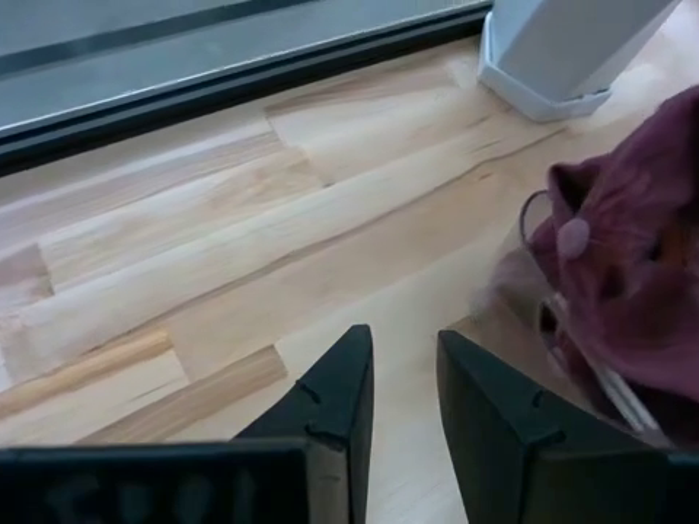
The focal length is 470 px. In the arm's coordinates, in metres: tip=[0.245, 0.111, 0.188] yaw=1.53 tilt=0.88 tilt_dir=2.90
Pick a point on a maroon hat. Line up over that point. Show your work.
Maroon hat: at (686, 262)
Where the gripper would land: (312, 454)
Gap right in the picture ≈ 0.168 m
Gap up in the picture ≈ 0.078 m
Picture right, in the arm's axes = (cos(yaw), sin(yaw)) = (cos(1.53), sin(1.53)) = (0.041, 0.999)
Picture up, in the arm's axes = (-sin(yaw), cos(yaw)) = (-0.999, 0.041)
Move = gap right × picture right + gap up × picture up = 0.168 × (0.041, 0.999) + 0.078 × (-0.999, 0.041) = (-0.071, 0.171) m
New position = tip + move = (0.245, 0.111) + (-0.071, 0.171) = (0.174, 0.282) m
Length of the move = √((-0.071)² + 0.171²) = 0.185 m
Lined up to begin with (within 0.02 m)? 0.185 ≥ 0.02, so no
